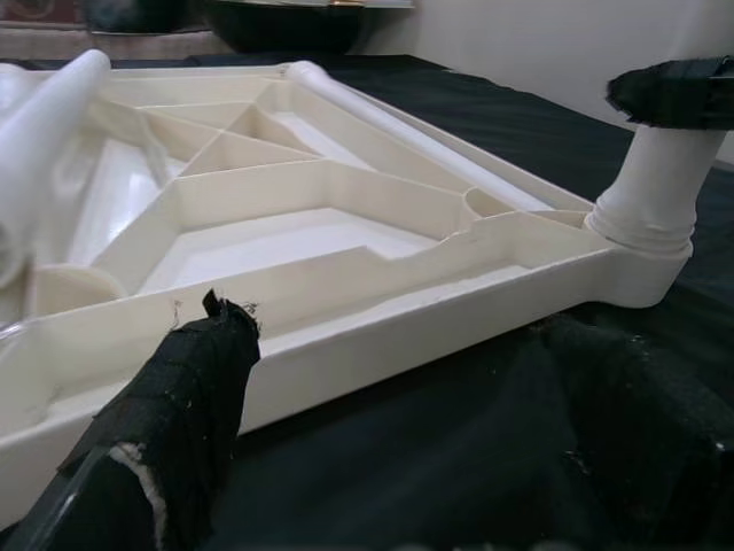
Ranking the spot at column 622, row 504 and the spot at column 283, row 18 by depth, the farther comes out as the spot at column 283, row 18.
Of the spot at column 362, row 470 and the spot at column 210, row 253, the more remote from the camera is the spot at column 210, row 253.
A straight line from the spot at column 252, row 204 to the spot at column 362, row 470 would be 185 mm long.
